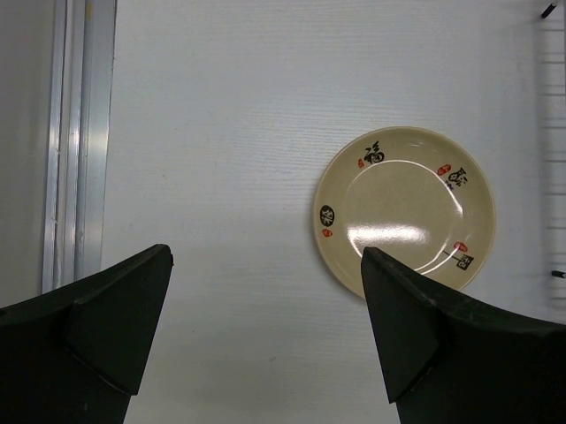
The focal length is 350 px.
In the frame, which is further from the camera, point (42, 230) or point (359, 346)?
point (42, 230)

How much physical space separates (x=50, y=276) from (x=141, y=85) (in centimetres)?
20.3

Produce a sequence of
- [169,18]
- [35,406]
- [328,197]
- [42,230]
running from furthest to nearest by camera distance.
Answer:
[42,230]
[169,18]
[328,197]
[35,406]

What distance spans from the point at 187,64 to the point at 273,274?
0.206m

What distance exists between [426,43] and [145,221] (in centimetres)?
29.9

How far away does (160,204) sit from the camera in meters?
0.308

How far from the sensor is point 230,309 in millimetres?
300

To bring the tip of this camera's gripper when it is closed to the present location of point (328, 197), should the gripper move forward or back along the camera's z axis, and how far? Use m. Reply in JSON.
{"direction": "forward", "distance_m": 0.146}

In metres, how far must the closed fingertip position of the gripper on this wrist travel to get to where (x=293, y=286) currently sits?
0.159

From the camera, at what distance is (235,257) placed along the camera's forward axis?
30.3 cm

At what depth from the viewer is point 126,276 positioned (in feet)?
0.356

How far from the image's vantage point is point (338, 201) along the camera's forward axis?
0.978 feet

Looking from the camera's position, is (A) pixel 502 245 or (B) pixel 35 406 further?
(A) pixel 502 245

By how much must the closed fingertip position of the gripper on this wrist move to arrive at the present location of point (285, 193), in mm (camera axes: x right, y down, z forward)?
(13, -36, 156)

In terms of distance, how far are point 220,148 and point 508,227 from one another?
26.3 cm

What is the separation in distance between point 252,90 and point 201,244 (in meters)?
0.145

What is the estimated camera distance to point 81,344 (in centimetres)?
8.4

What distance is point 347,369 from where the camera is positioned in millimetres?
295

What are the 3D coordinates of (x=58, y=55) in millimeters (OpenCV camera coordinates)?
(-219, -161, 345)

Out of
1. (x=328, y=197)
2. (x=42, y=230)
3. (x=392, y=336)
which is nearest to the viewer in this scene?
(x=392, y=336)

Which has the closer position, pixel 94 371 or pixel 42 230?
pixel 94 371

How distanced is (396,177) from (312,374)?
0.184 meters

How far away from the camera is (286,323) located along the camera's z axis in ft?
0.979

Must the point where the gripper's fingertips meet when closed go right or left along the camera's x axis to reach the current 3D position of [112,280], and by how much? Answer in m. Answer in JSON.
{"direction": "left", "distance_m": 0.043}

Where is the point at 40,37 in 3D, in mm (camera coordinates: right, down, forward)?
(-240, -181, 349)

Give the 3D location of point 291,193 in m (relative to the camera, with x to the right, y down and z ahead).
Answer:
(0.013, -0.020, 0.306)

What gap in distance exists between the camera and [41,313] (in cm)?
7.6
